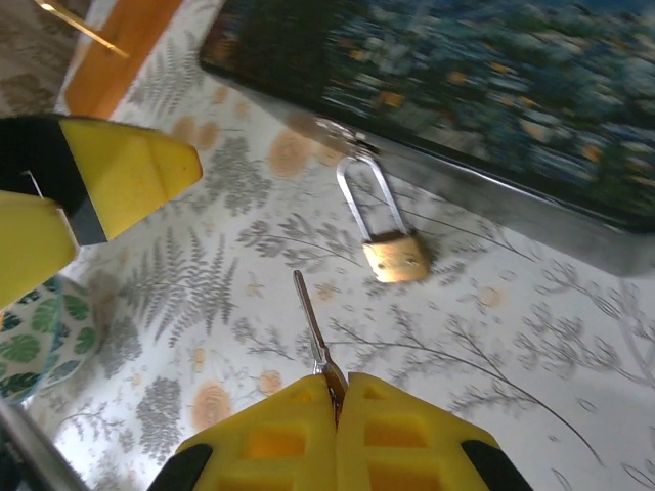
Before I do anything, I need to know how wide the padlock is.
2.5 cm
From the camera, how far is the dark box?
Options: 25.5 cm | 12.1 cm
12.1 cm
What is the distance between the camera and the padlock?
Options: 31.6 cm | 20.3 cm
20.3 cm
